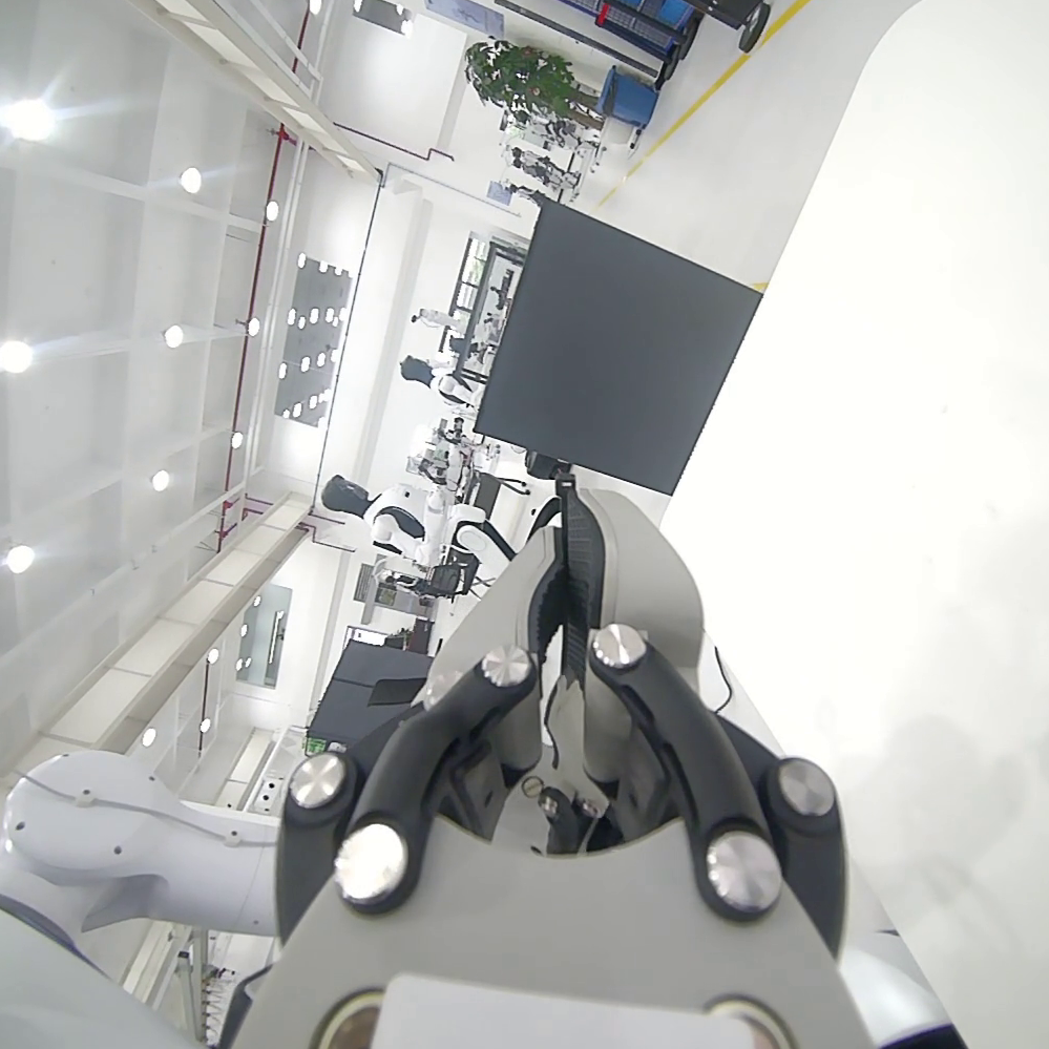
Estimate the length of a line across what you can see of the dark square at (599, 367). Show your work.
Physical span ~ 69.9 cm
Edges: (559, 460), (654, 245)
Span in the image = sqrt((654 - 559)**2 + (460 - 245)**2) = 235 px
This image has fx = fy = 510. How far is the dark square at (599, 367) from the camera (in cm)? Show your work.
Depth = focal length * physical span / span in the image = 510 * 69.9 / 235 = 151.7 cm
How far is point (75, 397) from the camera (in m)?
4.030
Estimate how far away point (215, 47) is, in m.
4.045
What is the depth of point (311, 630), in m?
6.284
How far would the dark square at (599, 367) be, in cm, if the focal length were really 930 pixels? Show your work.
Depth = focal length * physical span / span in the image = 930 * 69.9 / 235 = 276.6 cm
